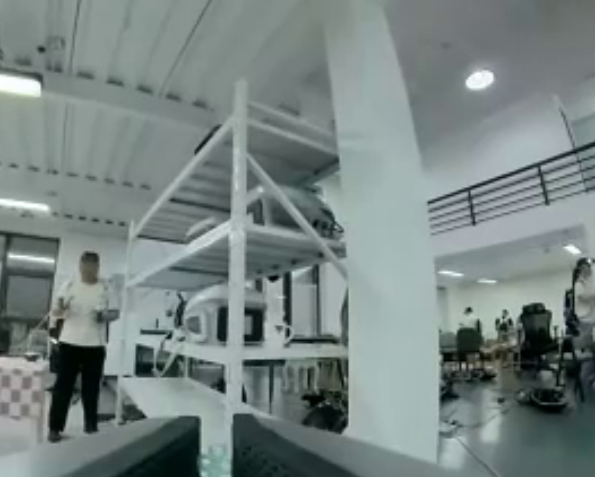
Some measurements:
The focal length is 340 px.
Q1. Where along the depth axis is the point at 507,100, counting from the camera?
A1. 6.00 m

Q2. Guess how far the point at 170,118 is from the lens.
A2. 2.39 m

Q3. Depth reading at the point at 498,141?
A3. 6.10 m

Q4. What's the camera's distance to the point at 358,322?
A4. 1.17 m

